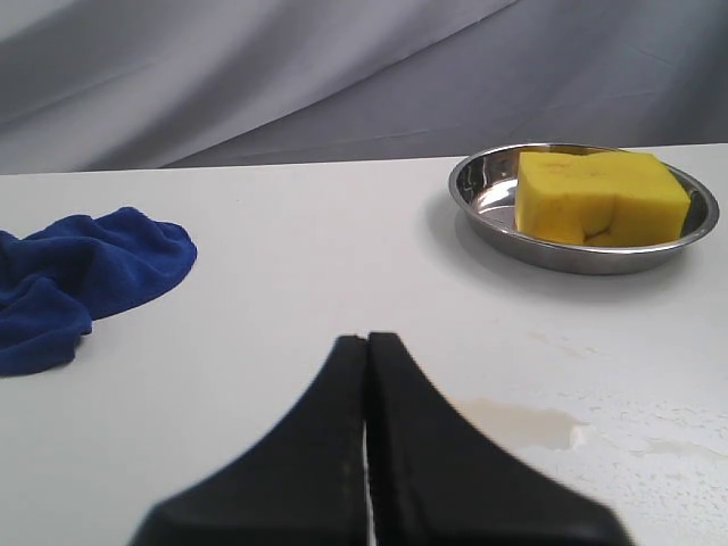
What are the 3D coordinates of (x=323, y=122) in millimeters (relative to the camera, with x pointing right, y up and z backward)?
(-76, 248, -1113)

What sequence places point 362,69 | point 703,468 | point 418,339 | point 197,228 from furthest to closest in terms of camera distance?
point 362,69, point 197,228, point 418,339, point 703,468

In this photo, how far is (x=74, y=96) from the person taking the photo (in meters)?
1.050

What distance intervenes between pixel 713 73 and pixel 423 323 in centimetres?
104.2

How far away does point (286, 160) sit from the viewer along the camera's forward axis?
1.151 meters

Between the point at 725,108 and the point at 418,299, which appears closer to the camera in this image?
the point at 418,299

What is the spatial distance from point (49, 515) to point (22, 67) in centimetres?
96.3

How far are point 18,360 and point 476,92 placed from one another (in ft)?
3.062

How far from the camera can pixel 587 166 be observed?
1.631 ft

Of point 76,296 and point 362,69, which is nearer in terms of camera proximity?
point 76,296

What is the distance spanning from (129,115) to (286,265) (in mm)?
743

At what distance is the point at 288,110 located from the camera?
1095 mm

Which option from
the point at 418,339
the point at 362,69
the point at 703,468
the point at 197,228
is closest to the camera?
the point at 703,468

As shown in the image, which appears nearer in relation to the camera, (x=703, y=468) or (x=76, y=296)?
(x=703, y=468)

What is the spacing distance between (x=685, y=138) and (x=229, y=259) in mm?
1082

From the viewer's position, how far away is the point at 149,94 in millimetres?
1058

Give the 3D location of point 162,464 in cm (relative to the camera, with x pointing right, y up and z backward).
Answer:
(-11.4, -12.4, -32.2)

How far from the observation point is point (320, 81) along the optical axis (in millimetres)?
1068

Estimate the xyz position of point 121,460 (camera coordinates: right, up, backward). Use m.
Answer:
(-0.138, -0.122, -0.325)

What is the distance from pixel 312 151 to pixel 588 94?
1.852 feet

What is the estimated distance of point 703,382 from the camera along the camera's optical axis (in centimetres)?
36.4

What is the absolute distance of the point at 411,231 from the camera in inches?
21.19

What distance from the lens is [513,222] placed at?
1.812ft
